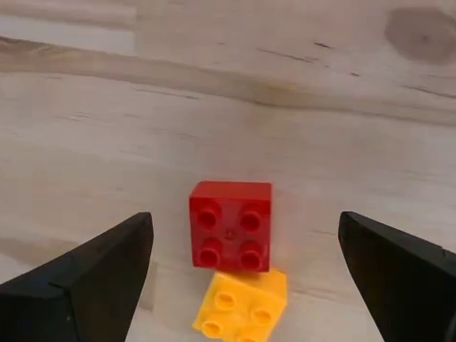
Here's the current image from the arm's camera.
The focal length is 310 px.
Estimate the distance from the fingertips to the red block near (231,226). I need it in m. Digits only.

0.014

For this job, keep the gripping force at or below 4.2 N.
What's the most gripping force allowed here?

4.2 N

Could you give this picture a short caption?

Two toy bricks on a wooden surface

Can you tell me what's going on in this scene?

A red toy brick and a yellow one sit close together on a pale wooden surface with visible grain. Two dark gripper fingers reach in from the lower left and lower right, on either side of the bricks.

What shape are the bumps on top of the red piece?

The bumps on top of it are round.

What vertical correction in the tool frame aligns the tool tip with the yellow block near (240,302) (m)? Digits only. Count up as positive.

-0.041

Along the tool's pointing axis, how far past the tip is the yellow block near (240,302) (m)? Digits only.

0.006

